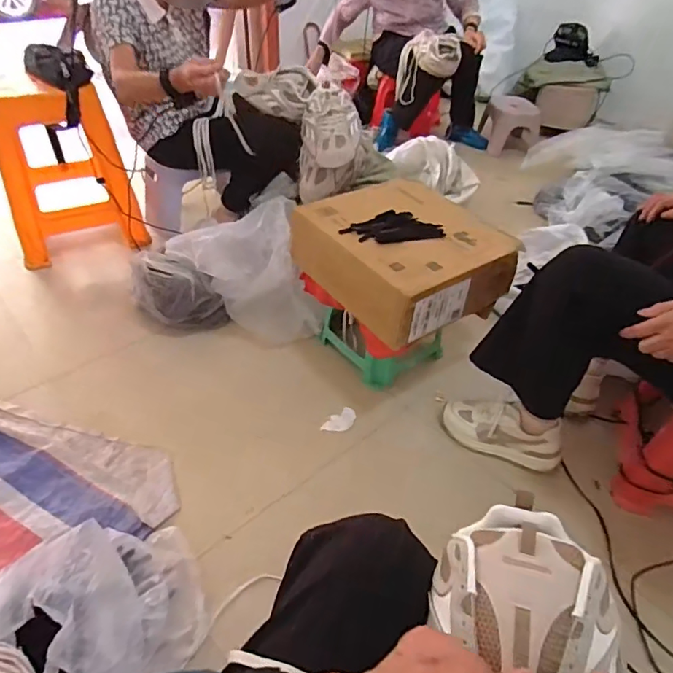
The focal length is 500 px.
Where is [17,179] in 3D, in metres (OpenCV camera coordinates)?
(-0.911, -0.449, 1.424)

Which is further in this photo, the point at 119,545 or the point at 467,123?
the point at 467,123

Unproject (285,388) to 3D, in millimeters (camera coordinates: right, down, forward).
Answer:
(-125, 126, 1226)

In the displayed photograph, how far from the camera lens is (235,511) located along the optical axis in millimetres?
973

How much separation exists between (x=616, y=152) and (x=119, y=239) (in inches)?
75.49

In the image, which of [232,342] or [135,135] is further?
[135,135]

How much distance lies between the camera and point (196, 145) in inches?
58.87

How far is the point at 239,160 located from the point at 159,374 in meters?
0.767

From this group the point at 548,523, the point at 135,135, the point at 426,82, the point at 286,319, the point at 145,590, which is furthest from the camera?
the point at 426,82

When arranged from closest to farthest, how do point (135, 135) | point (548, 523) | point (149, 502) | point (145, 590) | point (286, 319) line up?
point (548, 523), point (145, 590), point (149, 502), point (286, 319), point (135, 135)

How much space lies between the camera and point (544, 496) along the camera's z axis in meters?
1.010

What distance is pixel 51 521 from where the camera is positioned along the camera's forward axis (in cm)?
93.1

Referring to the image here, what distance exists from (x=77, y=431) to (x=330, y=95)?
1.055 metres

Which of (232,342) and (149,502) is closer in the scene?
(149,502)

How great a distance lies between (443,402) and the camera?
3.838ft

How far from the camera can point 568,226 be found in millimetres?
1695

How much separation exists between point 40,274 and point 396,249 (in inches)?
46.91

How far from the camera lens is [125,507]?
95.3 cm

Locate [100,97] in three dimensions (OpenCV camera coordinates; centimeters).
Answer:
(-68.0, -68.8, 143.7)

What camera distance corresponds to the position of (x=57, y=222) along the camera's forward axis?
166.4 cm

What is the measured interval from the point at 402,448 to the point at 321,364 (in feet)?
1.022

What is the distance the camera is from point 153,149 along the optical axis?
1.537m

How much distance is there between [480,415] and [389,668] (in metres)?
0.816
